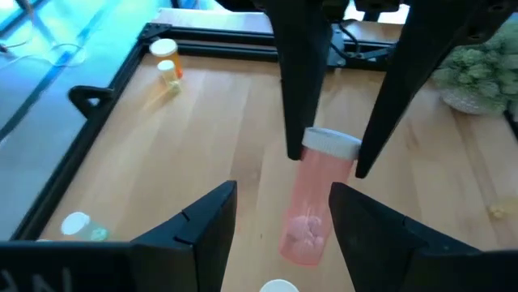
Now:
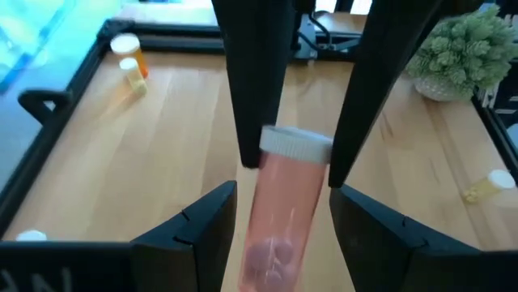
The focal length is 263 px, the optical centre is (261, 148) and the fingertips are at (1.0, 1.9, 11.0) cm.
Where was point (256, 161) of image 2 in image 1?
[298, 154]
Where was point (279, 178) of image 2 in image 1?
[315, 169]
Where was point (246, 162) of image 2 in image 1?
[291, 155]
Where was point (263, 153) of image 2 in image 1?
[304, 149]
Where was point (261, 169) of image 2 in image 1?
[302, 161]
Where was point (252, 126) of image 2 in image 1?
[296, 127]
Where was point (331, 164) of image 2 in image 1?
[358, 160]
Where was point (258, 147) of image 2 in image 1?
[301, 143]
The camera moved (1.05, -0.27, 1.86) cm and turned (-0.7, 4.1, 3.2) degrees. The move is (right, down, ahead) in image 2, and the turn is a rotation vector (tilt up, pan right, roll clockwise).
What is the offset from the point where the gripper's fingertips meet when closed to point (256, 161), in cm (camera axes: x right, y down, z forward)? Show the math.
Match in image 1: (298, 154)
Lens distortion: small
Corrected for the turn = (298, 154) rotated by (0.7, -4.1, -3.2) degrees = (279, 149)
Disparity in x = 279 - 256 = 23 px
Pixels from centre = 279 - 261 = 18 px
Depth = (focal length × move right - pixels from centre × move ahead) / disparity = (263 × 1.05 - 18 × 1.86) / 23 = (276.15 - 33.48) / 23 = 242.67 / 23 = 10.6 cm
Right of the camera = (x - centre x) × depth / focal length = (256 - 261) × 10.6 / 263 = -0.2 cm
Down from the camera = (y - centre y) × depth / focal length = (161 - 148) × 10.6 / 263 = 0.5 cm
From the fingertips = (right, down, depth) - fingertips = (-0.2, 0.5, 10.6) - (1.0, 1.9, 11.0) = (-1.2, -1.4, -0.4) cm
Between the fingers? maybe
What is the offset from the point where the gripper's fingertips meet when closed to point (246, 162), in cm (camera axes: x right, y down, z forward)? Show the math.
Match in image 1: (291, 155)
Lens distortion: small
Corrected for the turn = (291, 155) rotated by (0.7, -4.1, -3.2) degrees = (272, 151)
Disparity in x = 272 - 246 = 26 px
Pixels from centre = 272 - 261 = 11 px
Depth = (focal length × move right - pixels from centre × move ahead) / disparity = (263 × 1.05 - 11 × 1.86) / 26 = (276.15 - 20.46) / 26 = 255.69 / 26 = 9.8 cm
Right of the camera = (x - centre x) × depth / focal length = (246 - 261) × 9.8 / 263 = -0.6 cm
Down from the camera = (y - centre y) × depth / focal length = (162 - 148) × 9.8 / 263 = 0.5 cm
From the fingertips = (right, down, depth) - fingertips = (-0.6, 0.5, 9.8) - (1.0, 1.9, 11.0) = (-1.6, -1.4, -1.2) cm
Between the fingers? maybe
